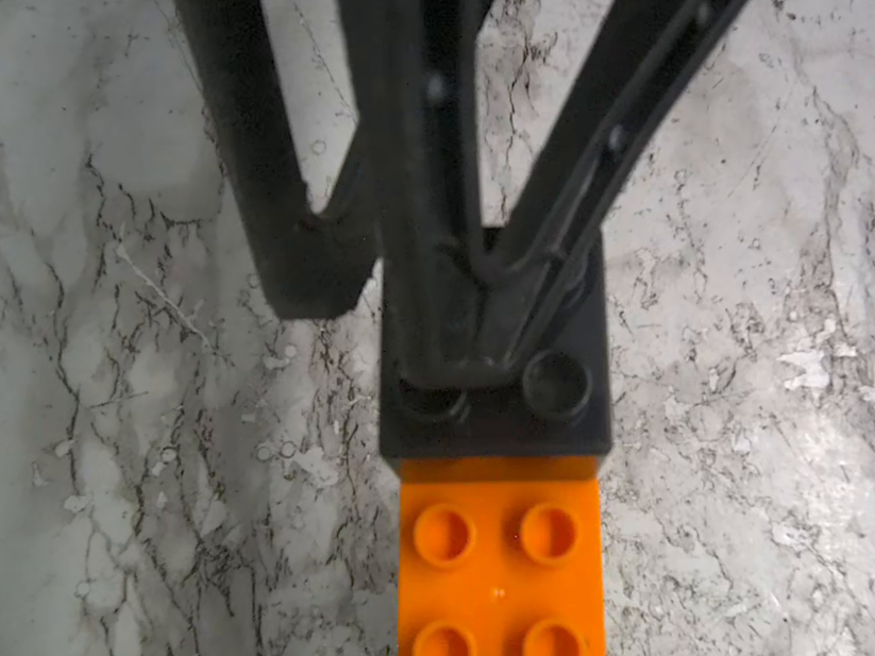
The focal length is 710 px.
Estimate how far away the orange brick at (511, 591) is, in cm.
9.7
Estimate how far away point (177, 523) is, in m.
0.23
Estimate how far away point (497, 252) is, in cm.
8.3
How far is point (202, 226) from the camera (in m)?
0.25
